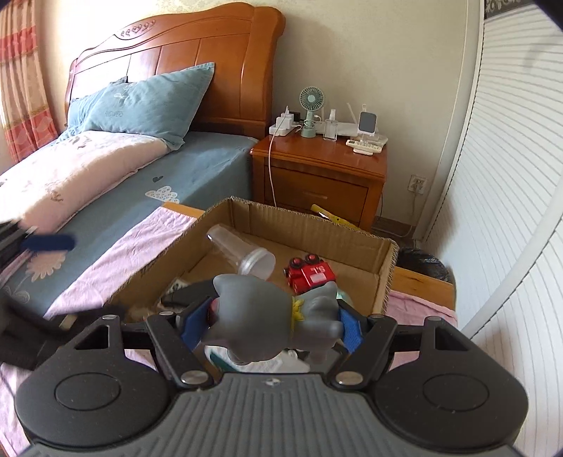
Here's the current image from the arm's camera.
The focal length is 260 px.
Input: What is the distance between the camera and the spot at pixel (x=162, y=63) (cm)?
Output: ~102.5 cm
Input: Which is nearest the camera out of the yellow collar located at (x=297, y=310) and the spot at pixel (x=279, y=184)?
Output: the yellow collar located at (x=297, y=310)
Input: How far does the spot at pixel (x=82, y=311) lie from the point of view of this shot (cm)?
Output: ~12.6 cm
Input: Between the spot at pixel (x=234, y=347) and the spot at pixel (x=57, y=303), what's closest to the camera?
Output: the spot at pixel (x=234, y=347)
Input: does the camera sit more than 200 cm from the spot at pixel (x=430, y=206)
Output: nope
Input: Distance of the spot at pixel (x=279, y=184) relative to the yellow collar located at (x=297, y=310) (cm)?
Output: ~85.3 cm
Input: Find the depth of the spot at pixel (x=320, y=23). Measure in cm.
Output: ~82.2 cm
